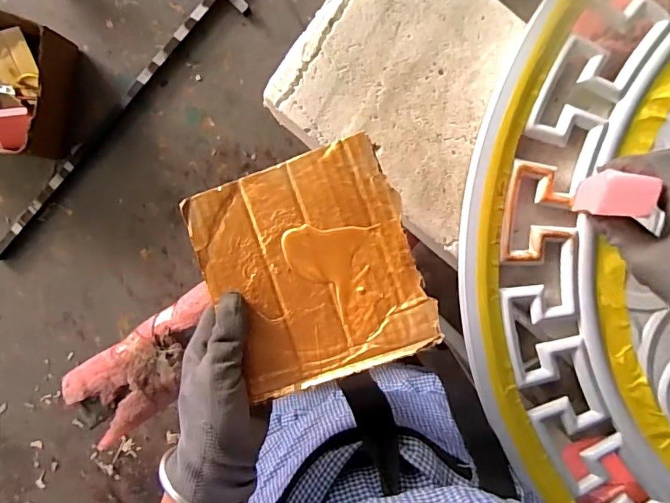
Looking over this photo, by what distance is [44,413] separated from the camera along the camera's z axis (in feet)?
4.41

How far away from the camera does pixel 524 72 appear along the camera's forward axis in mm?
413

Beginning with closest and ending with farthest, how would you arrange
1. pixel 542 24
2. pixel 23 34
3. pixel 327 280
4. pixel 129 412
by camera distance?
pixel 327 280
pixel 542 24
pixel 129 412
pixel 23 34

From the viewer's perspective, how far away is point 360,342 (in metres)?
0.33

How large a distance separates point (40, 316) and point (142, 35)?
2.901 feet

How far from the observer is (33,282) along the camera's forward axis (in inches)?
52.07

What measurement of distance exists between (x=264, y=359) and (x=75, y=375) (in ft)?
1.22

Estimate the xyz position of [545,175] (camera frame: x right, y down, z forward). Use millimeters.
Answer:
(189, -69, 423)

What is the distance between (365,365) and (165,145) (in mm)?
1173

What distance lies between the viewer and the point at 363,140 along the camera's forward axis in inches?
13.06

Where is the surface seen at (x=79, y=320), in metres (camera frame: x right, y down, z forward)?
(-0.787, 0.211, 1.355)

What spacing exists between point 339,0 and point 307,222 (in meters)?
0.23

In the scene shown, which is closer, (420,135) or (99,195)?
(420,135)

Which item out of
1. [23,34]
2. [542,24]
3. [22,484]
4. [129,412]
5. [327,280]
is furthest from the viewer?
[22,484]

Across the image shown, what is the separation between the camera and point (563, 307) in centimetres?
43.2

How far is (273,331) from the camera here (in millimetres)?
335

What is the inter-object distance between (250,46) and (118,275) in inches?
30.44

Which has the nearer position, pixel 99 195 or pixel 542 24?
pixel 542 24

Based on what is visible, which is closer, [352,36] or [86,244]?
[352,36]

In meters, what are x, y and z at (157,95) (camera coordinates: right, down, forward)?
(-0.516, -0.452, 1.293)

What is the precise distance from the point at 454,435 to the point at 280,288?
0.23 meters

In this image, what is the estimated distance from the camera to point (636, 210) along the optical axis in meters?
0.32

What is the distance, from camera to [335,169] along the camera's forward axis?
0.33 m
